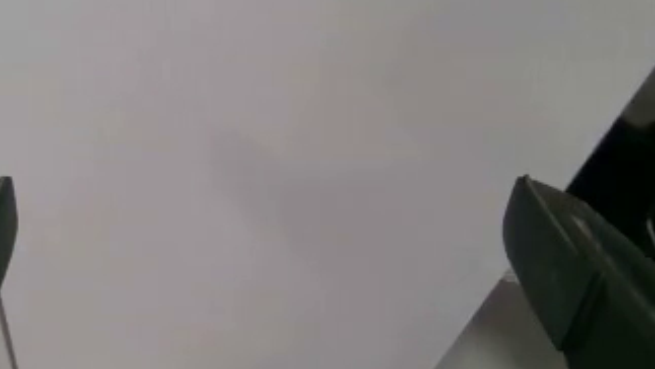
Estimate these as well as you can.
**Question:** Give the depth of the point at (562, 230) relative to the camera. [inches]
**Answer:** 4.5 inches

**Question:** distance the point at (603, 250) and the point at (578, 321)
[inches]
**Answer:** 0.5 inches

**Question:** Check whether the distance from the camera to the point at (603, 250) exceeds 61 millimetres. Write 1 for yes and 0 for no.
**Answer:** 1

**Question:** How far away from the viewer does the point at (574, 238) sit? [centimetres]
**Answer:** 11.2 centimetres

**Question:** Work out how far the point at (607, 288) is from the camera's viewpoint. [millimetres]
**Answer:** 102 millimetres

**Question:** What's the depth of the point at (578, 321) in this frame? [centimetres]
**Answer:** 10.8 centimetres

